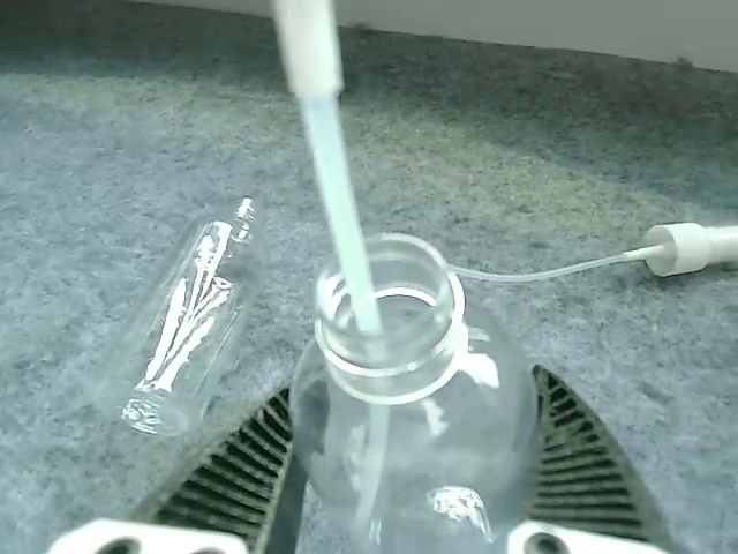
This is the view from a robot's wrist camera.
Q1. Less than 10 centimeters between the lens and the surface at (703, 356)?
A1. no

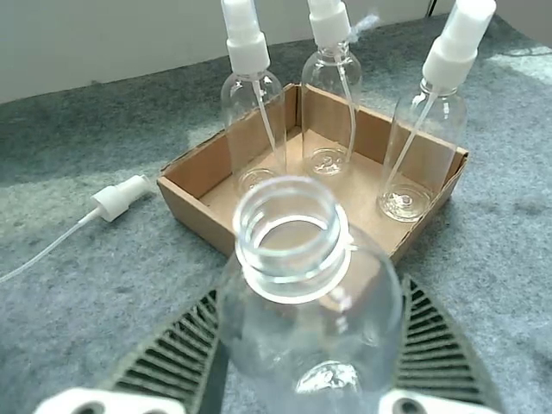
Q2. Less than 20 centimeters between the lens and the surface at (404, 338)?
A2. yes

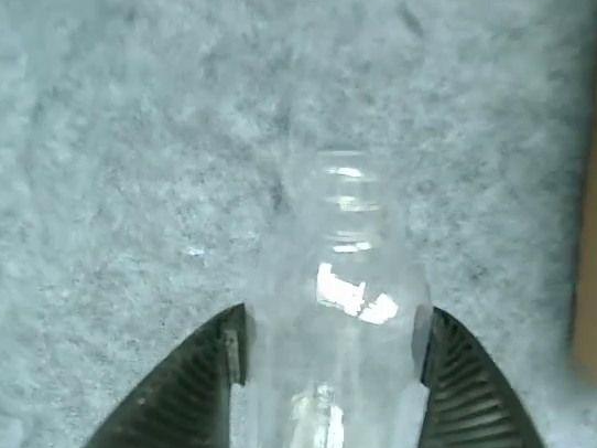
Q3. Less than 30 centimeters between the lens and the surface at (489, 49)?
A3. yes

